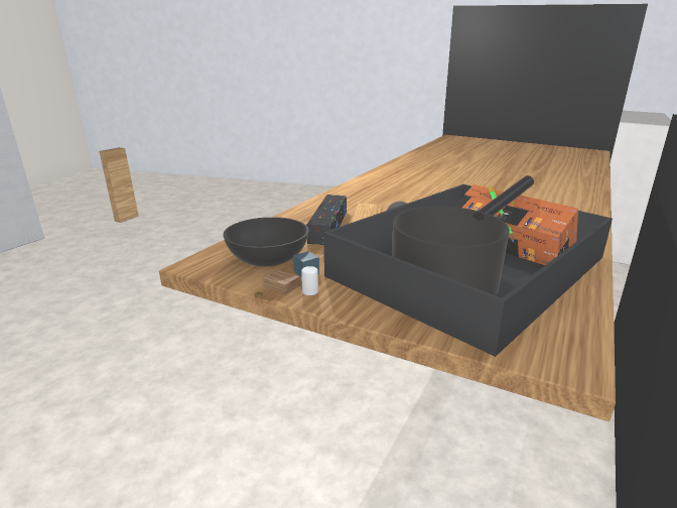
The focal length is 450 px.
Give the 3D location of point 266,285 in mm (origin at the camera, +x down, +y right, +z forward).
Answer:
(47, -107, 689)

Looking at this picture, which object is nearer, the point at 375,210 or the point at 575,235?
the point at 575,235

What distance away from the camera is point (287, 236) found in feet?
2.691

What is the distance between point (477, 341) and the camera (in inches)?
21.25

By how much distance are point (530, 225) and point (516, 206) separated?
5.7 cm

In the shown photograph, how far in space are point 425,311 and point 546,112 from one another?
1483mm

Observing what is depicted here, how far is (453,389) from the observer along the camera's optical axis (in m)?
1.578

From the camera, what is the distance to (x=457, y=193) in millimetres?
927

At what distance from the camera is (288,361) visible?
1749mm

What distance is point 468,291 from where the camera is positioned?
1.729ft

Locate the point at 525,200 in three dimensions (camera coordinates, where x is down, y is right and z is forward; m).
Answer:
(-0.095, 0.327, 0.772)

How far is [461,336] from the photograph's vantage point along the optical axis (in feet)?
1.820

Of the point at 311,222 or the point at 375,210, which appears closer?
the point at 311,222

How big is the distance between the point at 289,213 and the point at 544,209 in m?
0.524

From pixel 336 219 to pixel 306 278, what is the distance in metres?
0.257

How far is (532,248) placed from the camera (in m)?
0.740

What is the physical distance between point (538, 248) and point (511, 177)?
621mm

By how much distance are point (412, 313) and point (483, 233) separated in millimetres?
205

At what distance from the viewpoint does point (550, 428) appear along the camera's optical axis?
4.583ft

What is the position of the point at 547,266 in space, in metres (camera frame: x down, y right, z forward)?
(0.017, 0.275, 0.577)
